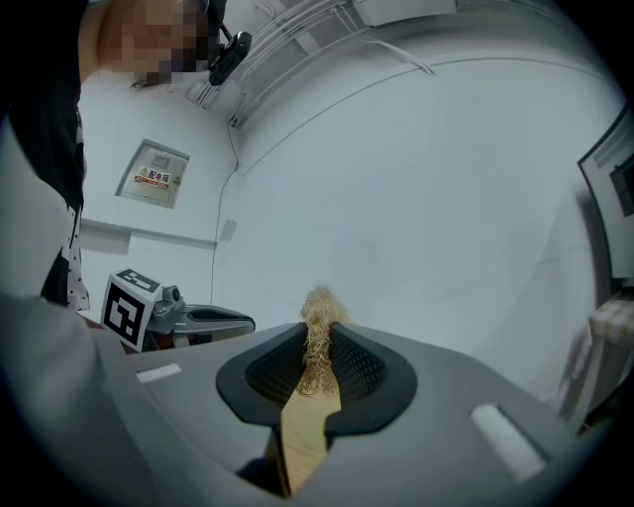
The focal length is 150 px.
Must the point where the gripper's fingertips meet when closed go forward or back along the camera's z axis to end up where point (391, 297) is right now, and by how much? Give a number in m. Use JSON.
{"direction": "forward", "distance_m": 0.371}

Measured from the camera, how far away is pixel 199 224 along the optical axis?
100.8 cm

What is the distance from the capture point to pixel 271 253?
33.17 inches

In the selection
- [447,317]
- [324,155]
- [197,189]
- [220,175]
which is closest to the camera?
[447,317]

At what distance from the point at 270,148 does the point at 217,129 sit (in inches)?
37.67

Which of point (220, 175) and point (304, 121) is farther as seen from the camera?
point (220, 175)

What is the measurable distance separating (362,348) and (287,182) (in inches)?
37.41

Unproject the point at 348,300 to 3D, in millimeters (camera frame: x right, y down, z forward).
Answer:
(112, 200, 561)

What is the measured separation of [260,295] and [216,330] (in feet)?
2.524

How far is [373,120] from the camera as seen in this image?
1.979 ft

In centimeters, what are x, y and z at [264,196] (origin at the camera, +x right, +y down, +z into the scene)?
(-37.9, -36.9, 98.0)

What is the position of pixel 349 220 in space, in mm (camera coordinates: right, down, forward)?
(124, -121, 611)

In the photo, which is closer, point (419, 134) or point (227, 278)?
point (419, 134)

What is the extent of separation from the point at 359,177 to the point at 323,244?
1.100 feet

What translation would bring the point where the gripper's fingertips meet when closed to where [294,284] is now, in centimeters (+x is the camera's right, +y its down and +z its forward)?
(-11.3, 12.0, 60.9)

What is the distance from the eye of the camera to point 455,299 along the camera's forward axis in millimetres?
363

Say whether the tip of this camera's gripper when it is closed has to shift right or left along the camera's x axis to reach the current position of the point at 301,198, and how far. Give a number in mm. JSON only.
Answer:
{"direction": "left", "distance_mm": 88}

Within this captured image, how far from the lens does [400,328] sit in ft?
1.447

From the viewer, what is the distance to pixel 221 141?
4.183ft

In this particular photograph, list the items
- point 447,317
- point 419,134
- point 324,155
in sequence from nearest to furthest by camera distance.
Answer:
point 447,317, point 419,134, point 324,155

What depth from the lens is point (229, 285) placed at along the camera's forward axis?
1.091 meters

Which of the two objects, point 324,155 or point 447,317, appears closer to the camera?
point 447,317

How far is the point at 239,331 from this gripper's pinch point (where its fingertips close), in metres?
0.124

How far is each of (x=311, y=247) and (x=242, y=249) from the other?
0.641m

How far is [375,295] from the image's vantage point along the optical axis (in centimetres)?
50.8

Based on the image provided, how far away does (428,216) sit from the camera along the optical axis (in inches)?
17.54

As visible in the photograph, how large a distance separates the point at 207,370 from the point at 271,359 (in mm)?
31
